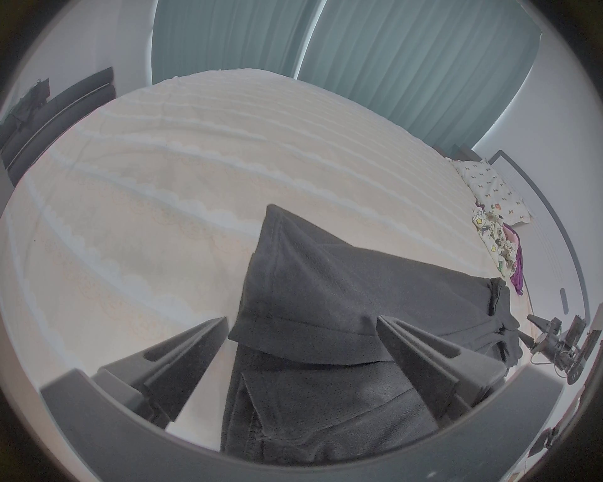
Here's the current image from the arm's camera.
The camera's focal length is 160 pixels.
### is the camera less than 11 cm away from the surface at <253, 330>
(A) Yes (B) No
A

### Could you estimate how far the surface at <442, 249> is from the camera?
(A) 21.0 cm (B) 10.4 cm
A

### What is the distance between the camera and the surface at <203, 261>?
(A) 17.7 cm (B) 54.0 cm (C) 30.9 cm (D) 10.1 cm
D

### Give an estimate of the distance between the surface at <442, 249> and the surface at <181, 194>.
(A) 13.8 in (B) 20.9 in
A

